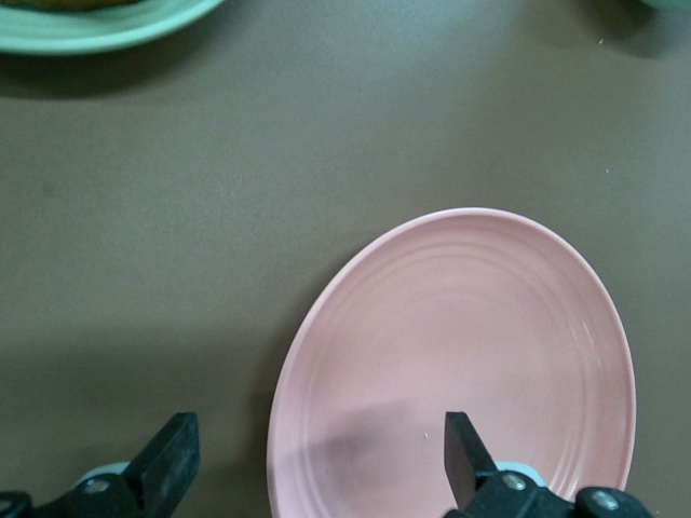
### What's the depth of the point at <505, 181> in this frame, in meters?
0.230 metres

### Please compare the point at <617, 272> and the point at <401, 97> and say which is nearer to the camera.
The point at <401, 97>

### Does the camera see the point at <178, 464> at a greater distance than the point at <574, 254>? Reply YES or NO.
NO

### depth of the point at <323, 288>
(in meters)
0.190 metres

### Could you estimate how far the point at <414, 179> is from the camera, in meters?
0.209 metres

